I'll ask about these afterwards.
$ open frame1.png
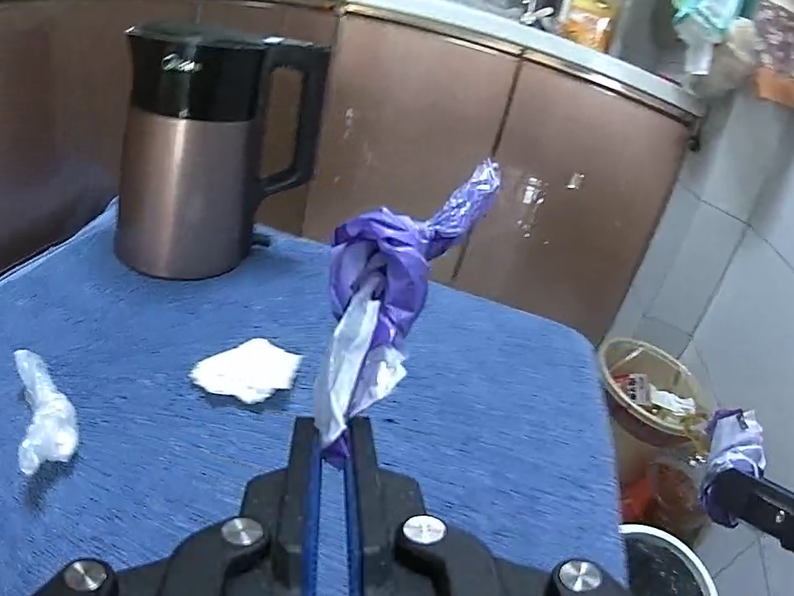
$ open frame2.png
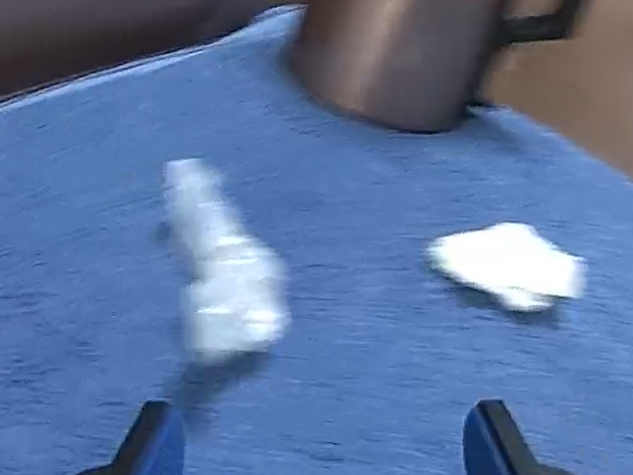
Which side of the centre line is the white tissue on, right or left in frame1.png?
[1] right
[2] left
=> 2
